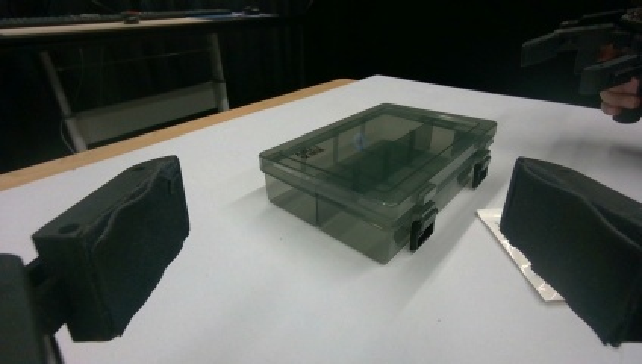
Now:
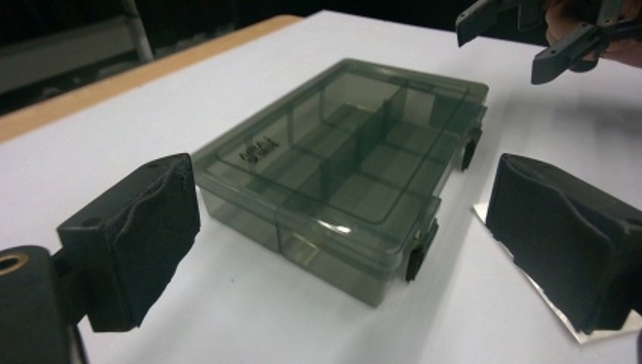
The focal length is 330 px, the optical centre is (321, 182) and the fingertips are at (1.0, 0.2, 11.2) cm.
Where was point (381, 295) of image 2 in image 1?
[388, 253]
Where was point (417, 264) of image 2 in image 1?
[418, 236]
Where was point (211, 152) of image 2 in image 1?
[276, 151]
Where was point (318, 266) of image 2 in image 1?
[346, 235]
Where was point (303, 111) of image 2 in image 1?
[347, 136]
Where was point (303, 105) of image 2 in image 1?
[347, 132]
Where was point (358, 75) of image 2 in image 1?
[393, 115]
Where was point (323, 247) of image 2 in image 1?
[345, 209]
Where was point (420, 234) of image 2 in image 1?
[417, 206]
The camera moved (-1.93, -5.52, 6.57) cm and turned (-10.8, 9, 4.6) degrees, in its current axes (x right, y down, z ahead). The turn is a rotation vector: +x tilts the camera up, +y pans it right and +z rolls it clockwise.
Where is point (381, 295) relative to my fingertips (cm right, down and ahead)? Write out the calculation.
Same point in image 1: (388, 253)
Lens distortion: small
Corrected for the turn = (388, 253) rotated by (10.8, -9, -4.6) degrees = (337, 186)
Parallax in y = 186 - 295 = -109 px
Pixels from centre = 186 - 182 = 4 px
Depth = (focal length * move down - pixels from centre * move ahead) / parallax = (330 * (-5.52) - 4 * 6.57) / (-109) = (-1821.6 - 26.28) / (-109) = -1847.88 / (-109) = 17.0 cm
Right of the camera = (x - centre x) * depth / focal length = (381 - 321) * 17.0 / 330 = 3.1 cm
Down from the camera = (y - centre y) * depth / focal length = (295 - 182) * 17.0 / 330 = 5.8 cm
Offset = (right, down, depth) - fingertips = (3.1, 5.8, 17.0) - (1.0, 0.2, 11.2) = (2.1, 5.6, 5.8) cm
Would closing now pinch that exact spot? no
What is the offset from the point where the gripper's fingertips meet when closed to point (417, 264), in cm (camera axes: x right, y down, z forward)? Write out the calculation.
Same point in image 1: (418, 236)
Lens distortion: small
Corrected for the turn = (418, 236) rotated by (10.8, -9, -4.6) degrees = (364, 167)
Parallax in y = 167 - 264 = -97 px
Pixels from centre = 167 - 182 = -15 px
Depth = (focal length * move down - pixels from centre * move ahead) / parallax = (330 * (-5.52) - (-15) * 6.57) / (-97) = (-1821.6 - (-98.55)) / (-97) = -1723.05 / (-97) = 17.8 cm
Right of the camera = (x - centre x) * depth / focal length = (417 - 321) * 17.8 / 330 = 5.2 cm
Down from the camera = (y - centre y) * depth / focal length = (264 - 182) * 17.8 / 330 = 4.4 cm
Offset = (right, down, depth) - fingertips = (5.2, 4.4, 17.8) - (1.0, 0.2, 11.2) = (4.2, 4.2, 6.6) cm
Would closing now pinch that exact spot? no
